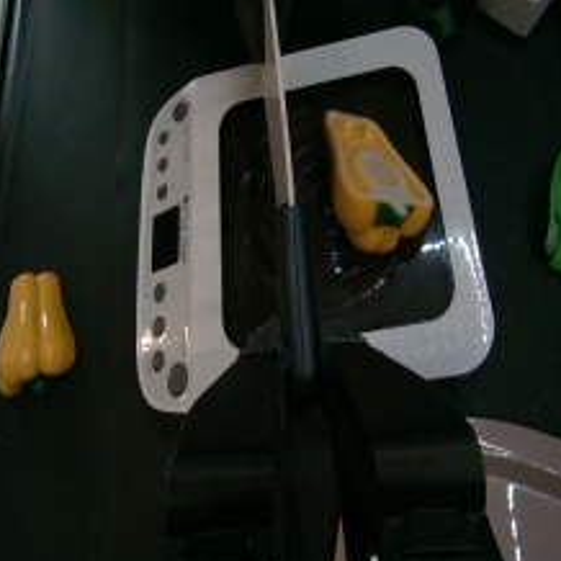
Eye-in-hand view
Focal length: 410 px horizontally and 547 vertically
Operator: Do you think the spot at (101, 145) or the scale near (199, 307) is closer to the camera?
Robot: scale near (199, 307)
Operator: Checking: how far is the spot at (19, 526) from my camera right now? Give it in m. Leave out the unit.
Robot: 0.215
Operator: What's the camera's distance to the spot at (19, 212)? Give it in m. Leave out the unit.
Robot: 0.280
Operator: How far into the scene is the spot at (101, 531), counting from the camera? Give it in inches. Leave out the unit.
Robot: 8.2
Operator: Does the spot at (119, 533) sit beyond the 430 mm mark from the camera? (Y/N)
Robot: N
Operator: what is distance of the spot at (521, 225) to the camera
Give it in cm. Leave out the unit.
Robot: 21.9
